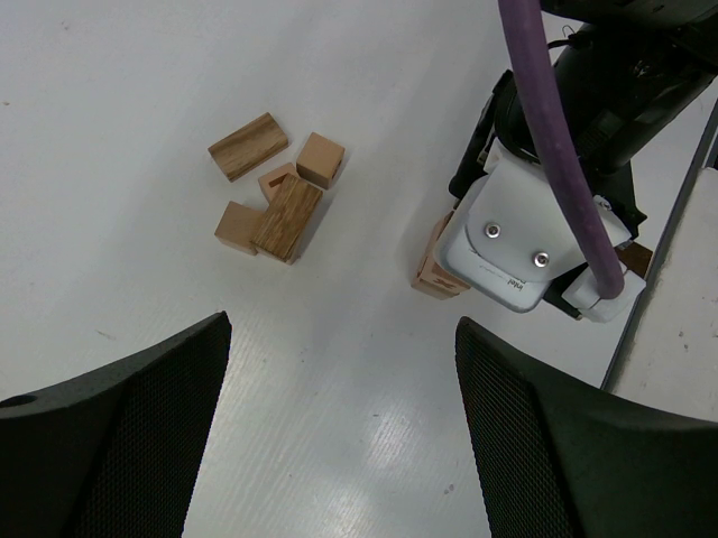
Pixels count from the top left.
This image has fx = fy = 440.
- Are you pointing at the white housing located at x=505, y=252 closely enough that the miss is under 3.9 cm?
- nope
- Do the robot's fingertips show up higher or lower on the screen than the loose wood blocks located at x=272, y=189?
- The robot's fingertips are lower in the image.
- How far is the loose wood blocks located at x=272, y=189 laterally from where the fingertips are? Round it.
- Roughly 6 cm left for the loose wood blocks located at x=272, y=189.
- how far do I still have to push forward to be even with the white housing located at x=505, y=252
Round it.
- 2 cm ahead.
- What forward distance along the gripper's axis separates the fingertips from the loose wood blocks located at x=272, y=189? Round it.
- 18 cm.
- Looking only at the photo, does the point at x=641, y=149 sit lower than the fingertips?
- Nope.
